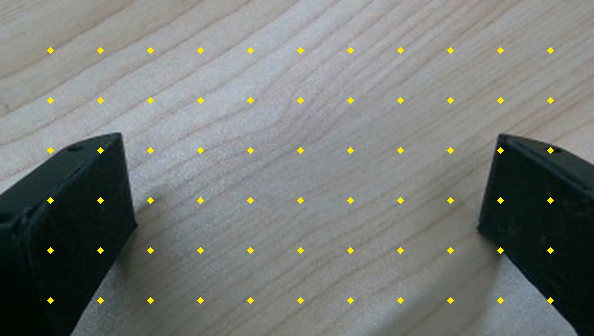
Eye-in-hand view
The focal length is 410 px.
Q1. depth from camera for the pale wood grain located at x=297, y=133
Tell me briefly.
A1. The depth is 11.0 cm.

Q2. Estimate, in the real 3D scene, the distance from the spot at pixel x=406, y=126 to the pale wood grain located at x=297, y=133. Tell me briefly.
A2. Looks like 3.0 cm.

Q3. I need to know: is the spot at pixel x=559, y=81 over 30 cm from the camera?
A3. No.

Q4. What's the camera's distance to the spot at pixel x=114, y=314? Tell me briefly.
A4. Around 9.0 cm.

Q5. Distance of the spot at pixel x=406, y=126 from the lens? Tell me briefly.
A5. Close to 11.2 cm.

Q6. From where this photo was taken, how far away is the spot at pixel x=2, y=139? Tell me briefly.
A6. Roughly 10.5 cm.

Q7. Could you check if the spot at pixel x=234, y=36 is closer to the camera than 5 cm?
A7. No.

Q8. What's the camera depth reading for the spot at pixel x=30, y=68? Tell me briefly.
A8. Roughly 11.4 cm from the viewpoint.

